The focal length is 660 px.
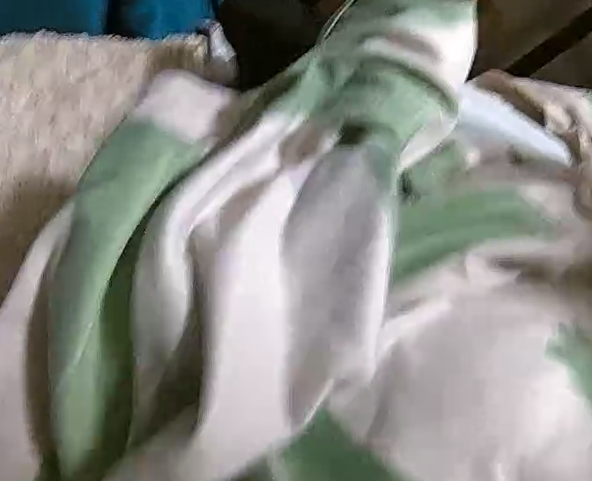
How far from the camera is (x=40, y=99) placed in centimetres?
41.8

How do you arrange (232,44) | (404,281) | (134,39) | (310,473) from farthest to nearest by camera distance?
(134,39), (232,44), (404,281), (310,473)

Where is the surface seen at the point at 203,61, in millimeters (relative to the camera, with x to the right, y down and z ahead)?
(-63, -130, 455)

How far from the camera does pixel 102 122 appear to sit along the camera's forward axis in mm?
415

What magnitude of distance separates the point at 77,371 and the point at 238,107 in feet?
0.41

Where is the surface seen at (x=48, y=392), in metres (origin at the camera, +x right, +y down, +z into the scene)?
(-0.078, 0.046, 0.193)

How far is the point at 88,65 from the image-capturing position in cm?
44.7

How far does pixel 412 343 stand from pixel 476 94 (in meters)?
0.14

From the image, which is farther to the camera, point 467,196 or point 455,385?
point 467,196

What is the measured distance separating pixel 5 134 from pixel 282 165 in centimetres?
23.9

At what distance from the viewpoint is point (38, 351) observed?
20.0 centimetres

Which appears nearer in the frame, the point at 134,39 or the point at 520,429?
the point at 520,429

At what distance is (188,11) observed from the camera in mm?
492

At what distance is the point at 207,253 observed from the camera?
206mm

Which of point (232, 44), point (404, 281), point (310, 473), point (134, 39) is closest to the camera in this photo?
point (310, 473)

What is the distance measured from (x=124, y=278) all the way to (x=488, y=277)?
0.408ft

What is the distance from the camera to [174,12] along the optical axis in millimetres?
485

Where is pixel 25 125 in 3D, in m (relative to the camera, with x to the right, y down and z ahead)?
(-0.173, -0.081, 0.399)

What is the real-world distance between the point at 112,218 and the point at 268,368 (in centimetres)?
7.2

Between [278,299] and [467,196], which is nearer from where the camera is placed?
[278,299]

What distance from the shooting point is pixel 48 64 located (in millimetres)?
438

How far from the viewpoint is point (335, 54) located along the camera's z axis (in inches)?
9.97

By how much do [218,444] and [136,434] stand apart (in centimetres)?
2.9
